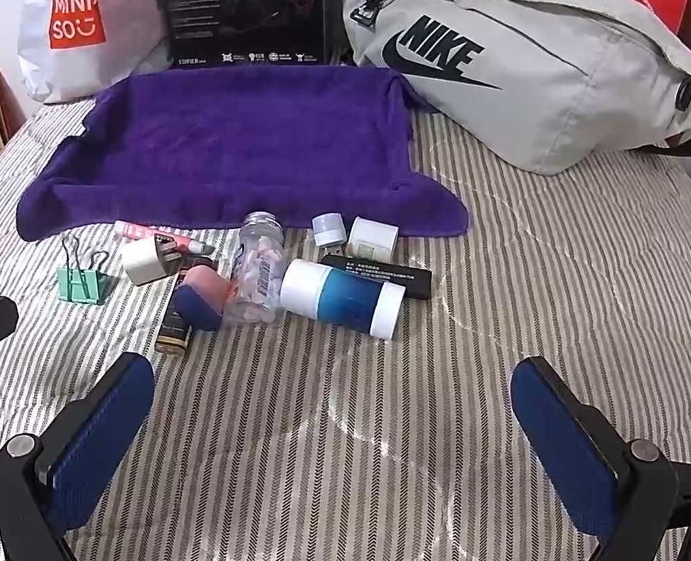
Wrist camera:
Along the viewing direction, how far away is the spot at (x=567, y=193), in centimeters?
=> 36.2 centimeters.
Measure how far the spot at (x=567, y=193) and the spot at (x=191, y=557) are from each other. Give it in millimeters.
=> 422 millimeters.
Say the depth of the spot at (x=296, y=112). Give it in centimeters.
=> 42.1 centimeters.
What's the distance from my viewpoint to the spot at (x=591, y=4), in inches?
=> 9.6 inches.
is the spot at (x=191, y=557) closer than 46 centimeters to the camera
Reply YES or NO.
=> YES.
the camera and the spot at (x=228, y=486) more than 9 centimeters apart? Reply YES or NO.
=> YES.
